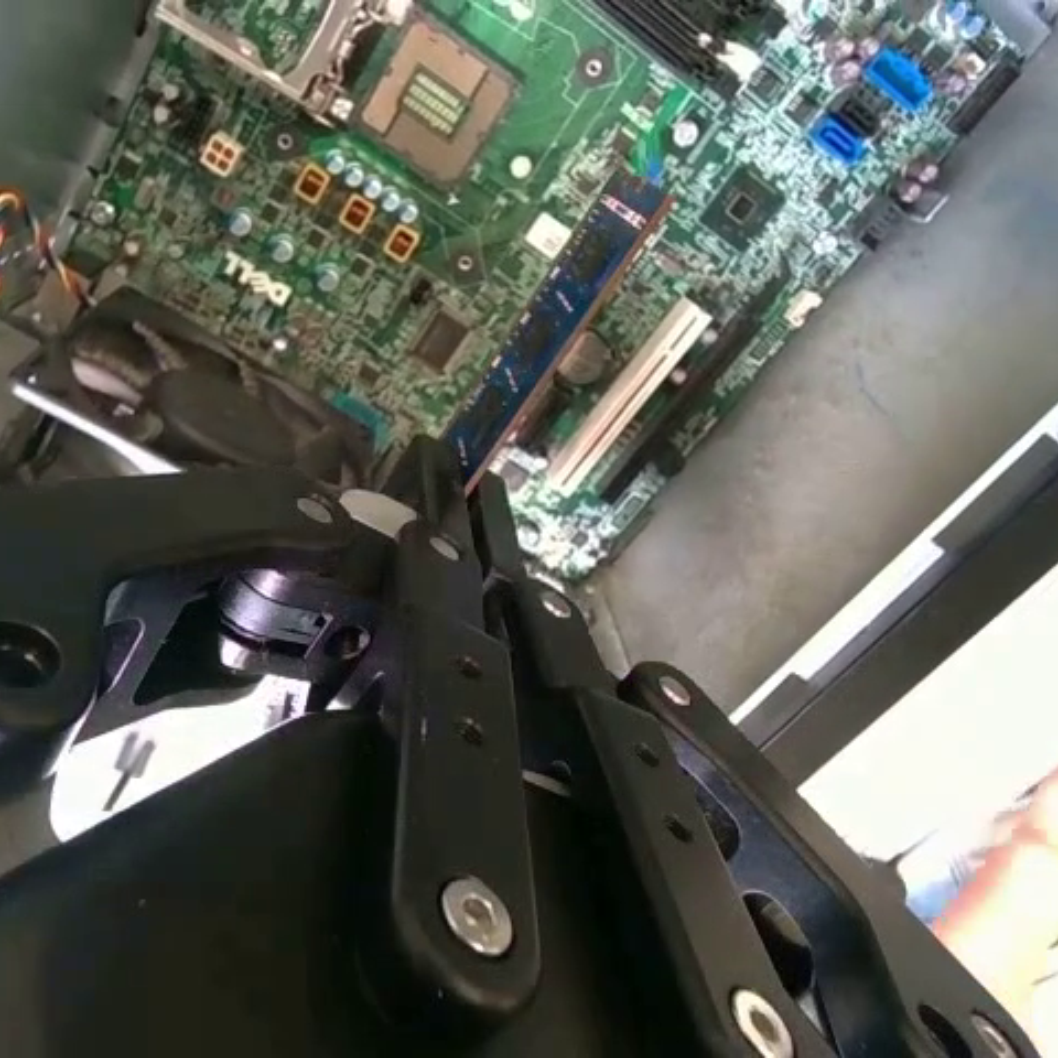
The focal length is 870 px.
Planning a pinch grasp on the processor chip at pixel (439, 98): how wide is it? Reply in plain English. 40 millimeters, roughly.
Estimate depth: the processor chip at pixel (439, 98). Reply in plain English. It's 291 millimeters away.
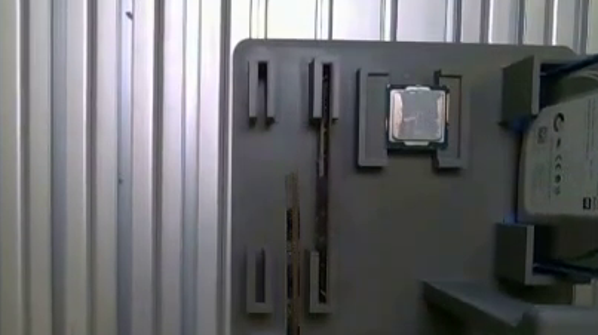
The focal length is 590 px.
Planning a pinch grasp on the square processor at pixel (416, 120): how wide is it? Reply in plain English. 34 millimeters, roughly.
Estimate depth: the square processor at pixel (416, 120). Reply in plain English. It's 336 millimeters away.
